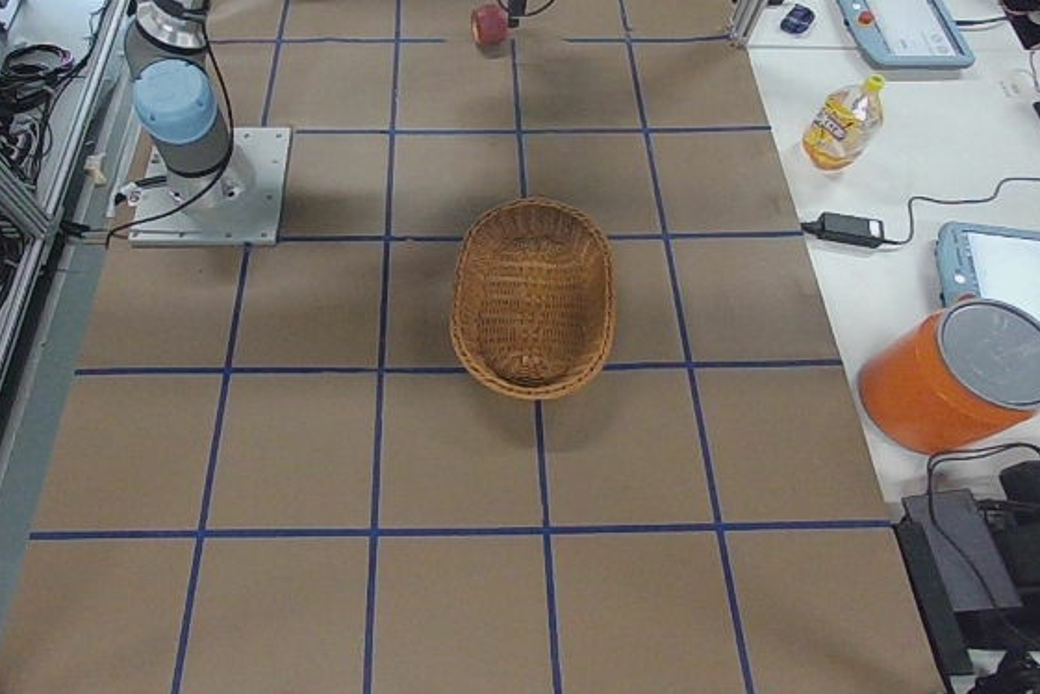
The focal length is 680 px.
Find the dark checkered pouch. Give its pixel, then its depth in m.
(798, 19), 1.519 m
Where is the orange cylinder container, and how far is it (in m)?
(953, 375), 0.921 m
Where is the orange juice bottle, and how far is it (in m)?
(846, 119), 1.244 m
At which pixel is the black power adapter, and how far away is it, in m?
(866, 232), 1.254 m
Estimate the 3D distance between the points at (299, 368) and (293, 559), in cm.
27.7
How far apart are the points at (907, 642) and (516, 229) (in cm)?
77.6
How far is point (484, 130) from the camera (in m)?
1.30
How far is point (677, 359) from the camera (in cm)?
106.7
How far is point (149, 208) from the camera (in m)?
1.20
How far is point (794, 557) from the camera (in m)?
0.93
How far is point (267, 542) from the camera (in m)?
0.94
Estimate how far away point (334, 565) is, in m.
0.93
